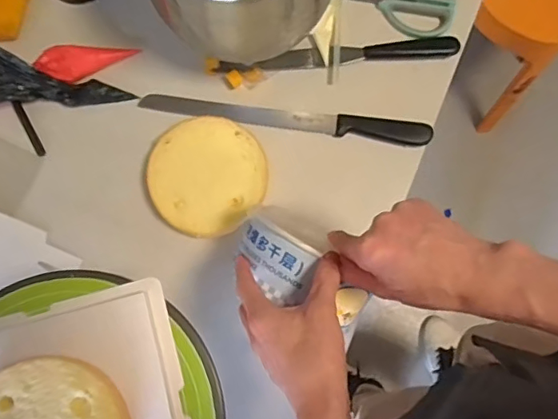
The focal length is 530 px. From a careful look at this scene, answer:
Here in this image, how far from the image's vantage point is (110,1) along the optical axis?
729 mm

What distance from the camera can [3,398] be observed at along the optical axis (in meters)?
0.46

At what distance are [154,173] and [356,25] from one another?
1.089 feet

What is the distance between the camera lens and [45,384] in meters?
0.46

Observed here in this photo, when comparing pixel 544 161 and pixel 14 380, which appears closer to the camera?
pixel 14 380

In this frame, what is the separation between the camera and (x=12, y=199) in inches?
26.10

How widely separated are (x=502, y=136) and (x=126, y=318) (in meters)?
1.36

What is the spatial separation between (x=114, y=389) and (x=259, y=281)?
16.1 cm

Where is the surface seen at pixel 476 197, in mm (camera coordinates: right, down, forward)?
(583, -34, 1581)

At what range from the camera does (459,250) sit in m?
0.41

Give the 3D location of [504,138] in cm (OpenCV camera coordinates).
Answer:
(65.8, -20.7, 156.3)

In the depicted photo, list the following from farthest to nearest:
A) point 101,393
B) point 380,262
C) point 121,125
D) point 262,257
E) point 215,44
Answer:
point 121,125 → point 215,44 → point 262,257 → point 101,393 → point 380,262

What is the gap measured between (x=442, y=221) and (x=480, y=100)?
1.23m

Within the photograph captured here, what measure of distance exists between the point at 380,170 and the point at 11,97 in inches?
18.57

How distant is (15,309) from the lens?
52.3cm

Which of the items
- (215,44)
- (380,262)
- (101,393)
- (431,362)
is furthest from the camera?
(431,362)

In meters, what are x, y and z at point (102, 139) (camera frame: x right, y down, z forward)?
(-0.227, -0.090, 0.690)

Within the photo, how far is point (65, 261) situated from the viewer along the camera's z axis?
0.65 metres

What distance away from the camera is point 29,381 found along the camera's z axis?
46.1 cm

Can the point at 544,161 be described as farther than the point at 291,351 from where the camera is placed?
Yes

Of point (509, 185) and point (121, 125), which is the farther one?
point (509, 185)

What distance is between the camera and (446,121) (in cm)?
154.6

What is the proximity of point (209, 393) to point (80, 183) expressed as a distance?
0.33 meters
